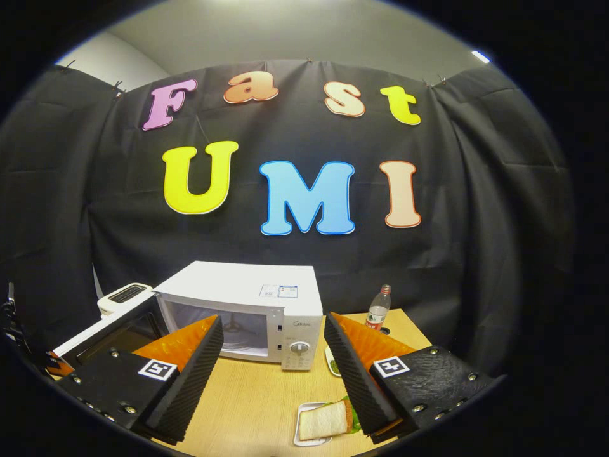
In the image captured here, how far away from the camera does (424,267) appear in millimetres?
766

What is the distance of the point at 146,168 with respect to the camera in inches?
24.02

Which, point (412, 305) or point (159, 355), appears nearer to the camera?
point (159, 355)

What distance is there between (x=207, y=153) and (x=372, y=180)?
63.1cm

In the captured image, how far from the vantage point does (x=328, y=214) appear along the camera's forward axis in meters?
0.732

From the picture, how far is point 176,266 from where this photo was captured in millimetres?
675

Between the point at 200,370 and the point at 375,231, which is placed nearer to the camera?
the point at 200,370

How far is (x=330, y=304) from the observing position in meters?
0.760

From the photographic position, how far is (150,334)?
32.4 cm

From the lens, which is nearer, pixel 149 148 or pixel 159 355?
pixel 159 355

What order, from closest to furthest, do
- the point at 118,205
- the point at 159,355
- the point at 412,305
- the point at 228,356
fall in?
the point at 159,355 < the point at 228,356 < the point at 118,205 < the point at 412,305

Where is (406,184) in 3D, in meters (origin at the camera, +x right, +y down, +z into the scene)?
(0.425, -0.202, 0.745)

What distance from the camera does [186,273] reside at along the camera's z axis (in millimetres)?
520

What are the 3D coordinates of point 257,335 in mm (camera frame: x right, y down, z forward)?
(-123, 348, 496)

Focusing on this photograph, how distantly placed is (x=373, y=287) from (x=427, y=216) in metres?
0.409

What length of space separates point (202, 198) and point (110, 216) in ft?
1.616

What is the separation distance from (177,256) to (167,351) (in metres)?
0.733

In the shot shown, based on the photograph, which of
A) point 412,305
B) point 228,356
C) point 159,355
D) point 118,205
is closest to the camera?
point 159,355

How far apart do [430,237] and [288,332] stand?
0.731 meters

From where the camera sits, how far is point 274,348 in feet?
1.379

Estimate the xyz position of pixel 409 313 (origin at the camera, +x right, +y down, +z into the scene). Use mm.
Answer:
(510, 437, 780)

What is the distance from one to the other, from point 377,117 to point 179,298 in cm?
100.7

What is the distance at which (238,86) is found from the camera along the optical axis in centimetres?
63.1
